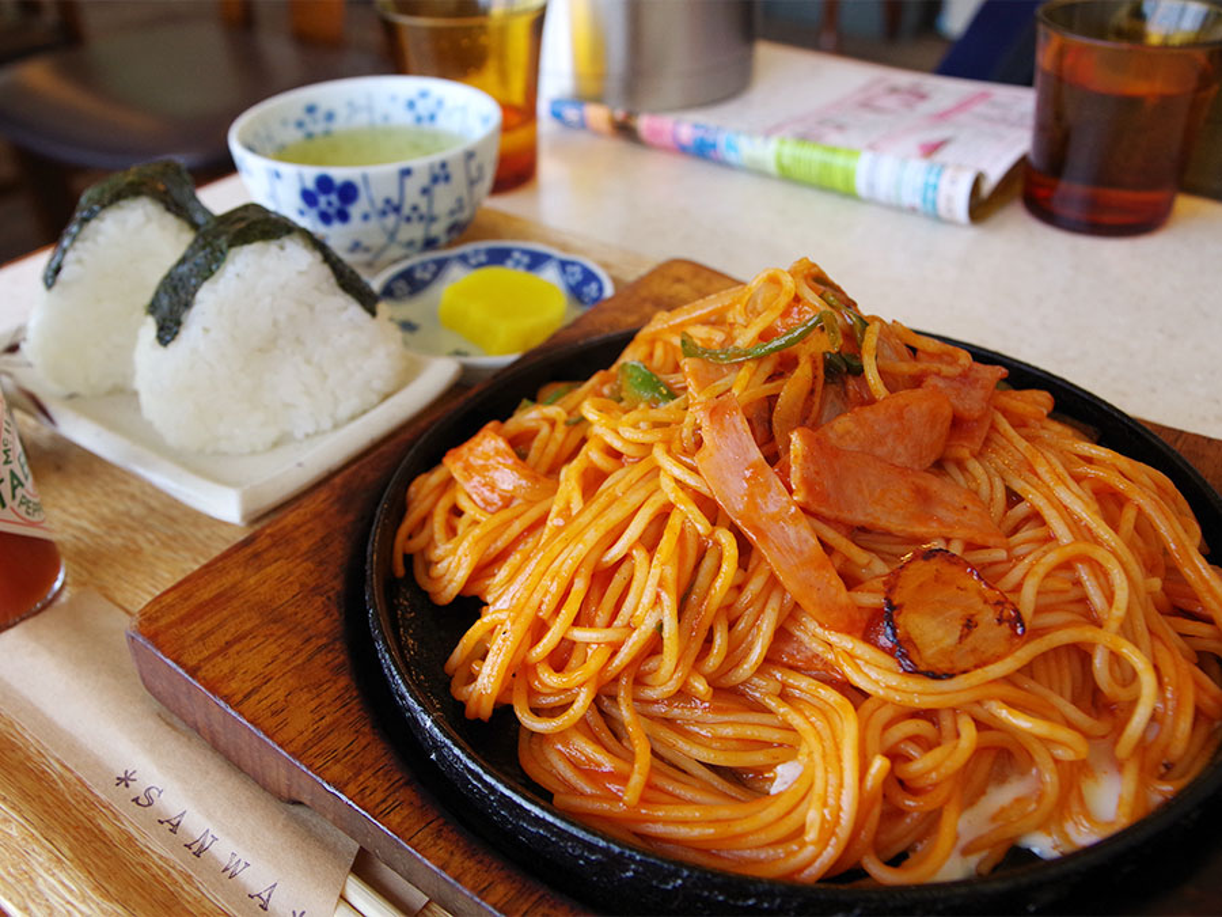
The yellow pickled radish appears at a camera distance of 550 millimeters.
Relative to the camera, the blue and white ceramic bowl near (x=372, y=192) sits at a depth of 565 millimeters.
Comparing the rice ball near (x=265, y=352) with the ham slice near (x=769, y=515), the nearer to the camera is the ham slice.
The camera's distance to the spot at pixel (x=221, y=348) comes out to 491 millimeters.
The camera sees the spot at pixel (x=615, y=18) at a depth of 704 millimeters.
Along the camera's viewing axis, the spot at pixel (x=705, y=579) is 397 millimeters out.
